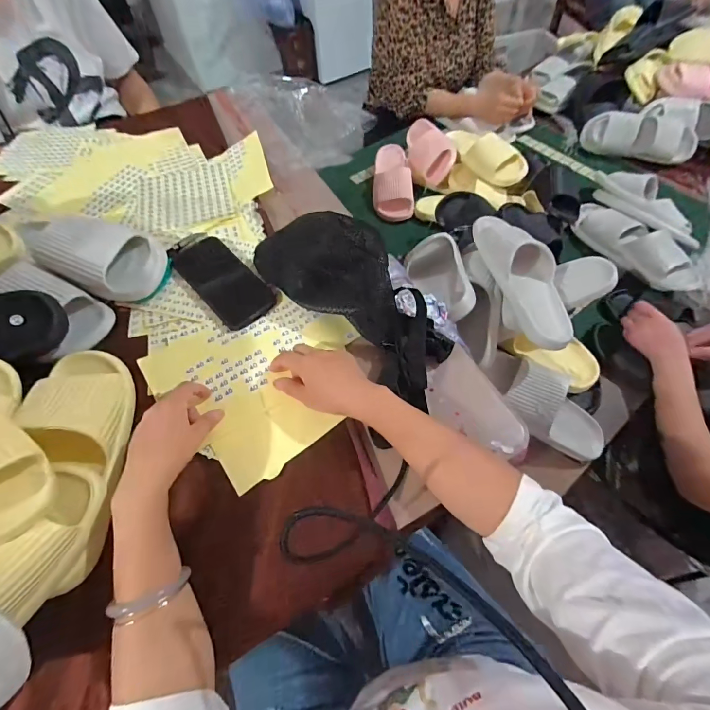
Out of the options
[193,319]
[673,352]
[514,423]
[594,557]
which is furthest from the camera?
[673,352]

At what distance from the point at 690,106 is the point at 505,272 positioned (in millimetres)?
1070

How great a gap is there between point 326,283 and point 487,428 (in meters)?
0.275

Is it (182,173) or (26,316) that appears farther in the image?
(182,173)

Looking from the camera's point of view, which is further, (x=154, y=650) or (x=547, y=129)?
(x=547, y=129)

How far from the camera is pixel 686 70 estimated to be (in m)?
1.087

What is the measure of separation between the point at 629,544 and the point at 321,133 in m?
1.421

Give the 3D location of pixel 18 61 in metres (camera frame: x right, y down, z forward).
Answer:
(-0.813, -0.710, 0.894)

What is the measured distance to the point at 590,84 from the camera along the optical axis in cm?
116.4

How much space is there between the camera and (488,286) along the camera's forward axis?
24.35 inches

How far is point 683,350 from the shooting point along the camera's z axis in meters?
0.676

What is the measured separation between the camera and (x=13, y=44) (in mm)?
881

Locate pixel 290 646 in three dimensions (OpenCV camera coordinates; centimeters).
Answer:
(-9.5, 42.7, 54.3)

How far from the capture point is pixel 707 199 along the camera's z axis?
981 mm

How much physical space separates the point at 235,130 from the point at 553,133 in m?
0.988

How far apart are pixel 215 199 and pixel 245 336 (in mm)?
305

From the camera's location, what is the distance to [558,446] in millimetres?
645

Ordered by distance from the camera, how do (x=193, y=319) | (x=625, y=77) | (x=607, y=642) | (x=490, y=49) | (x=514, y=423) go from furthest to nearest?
(x=490, y=49)
(x=625, y=77)
(x=193, y=319)
(x=514, y=423)
(x=607, y=642)

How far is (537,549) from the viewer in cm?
33.3

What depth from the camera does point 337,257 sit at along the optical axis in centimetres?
49.0

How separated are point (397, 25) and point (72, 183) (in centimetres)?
104.7

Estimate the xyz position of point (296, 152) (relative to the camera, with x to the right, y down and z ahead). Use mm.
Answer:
(-116, -402, 736)

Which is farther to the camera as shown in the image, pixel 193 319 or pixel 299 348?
pixel 193 319
